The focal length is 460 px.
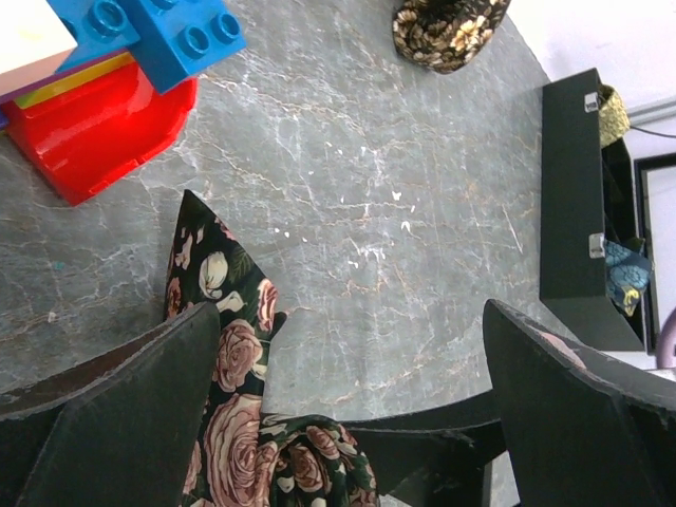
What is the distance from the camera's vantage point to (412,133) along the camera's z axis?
0.374 metres

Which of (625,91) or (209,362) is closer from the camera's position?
(209,362)

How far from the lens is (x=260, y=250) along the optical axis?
0.792 ft

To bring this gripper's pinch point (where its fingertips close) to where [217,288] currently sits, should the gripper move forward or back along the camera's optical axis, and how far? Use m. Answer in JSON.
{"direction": "forward", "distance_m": 0.020}

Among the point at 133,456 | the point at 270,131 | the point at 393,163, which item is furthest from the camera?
the point at 393,163

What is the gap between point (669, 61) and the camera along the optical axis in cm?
69.6

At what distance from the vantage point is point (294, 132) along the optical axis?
0.271 meters

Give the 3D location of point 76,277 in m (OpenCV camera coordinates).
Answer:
(-0.099, 0.009, 0.175)

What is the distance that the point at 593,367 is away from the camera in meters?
0.087

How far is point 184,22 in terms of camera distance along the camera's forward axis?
0.478ft

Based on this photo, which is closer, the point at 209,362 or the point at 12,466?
the point at 12,466

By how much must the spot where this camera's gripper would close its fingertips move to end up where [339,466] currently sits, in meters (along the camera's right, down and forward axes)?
(-0.003, 0.066, 0.032)

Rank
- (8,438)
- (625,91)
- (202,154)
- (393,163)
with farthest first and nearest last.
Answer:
(625,91) → (393,163) → (202,154) → (8,438)

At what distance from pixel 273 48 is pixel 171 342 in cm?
21.0

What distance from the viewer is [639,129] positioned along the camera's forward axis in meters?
0.827

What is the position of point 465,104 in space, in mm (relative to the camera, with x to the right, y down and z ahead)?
(130, -152, 459)

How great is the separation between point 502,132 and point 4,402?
0.543m

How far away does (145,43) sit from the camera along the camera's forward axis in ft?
0.472

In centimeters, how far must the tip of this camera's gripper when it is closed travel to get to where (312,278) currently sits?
12.0

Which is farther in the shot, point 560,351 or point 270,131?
point 270,131

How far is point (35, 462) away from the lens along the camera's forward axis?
0.212 ft

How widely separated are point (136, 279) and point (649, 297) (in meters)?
0.778

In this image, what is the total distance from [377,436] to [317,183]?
0.497 feet

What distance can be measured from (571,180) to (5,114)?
1.987ft

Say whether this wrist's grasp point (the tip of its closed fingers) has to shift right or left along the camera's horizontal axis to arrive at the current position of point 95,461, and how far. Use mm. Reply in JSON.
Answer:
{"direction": "left", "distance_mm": 45}

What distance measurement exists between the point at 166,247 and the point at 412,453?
140 mm

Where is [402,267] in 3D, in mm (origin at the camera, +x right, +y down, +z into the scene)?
(48, 11, 338)
